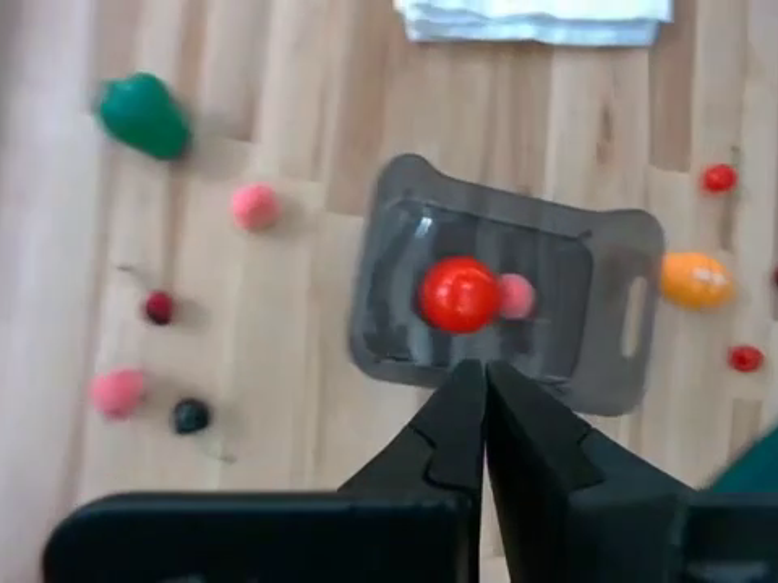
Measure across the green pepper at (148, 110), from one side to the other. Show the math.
Real span ≈ 4.5 cm
Opposite edges: (131, 144), (162, 83)
Span in pixels = √((162 − 131)² + (144 − 83)²) = 68 px
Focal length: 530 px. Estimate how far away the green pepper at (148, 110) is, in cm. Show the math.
Distance = focal length × real span ÷ span in pixels = 530 × 4.5 ÷ 68 = 35.1 cm
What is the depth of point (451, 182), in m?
0.411
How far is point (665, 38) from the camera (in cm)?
46.0
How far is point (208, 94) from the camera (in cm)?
38.0
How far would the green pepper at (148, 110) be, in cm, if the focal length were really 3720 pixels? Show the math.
Distance = focal length × real span ÷ span in pixels = 3720 × 4.5 ÷ 68 = 246.2 cm
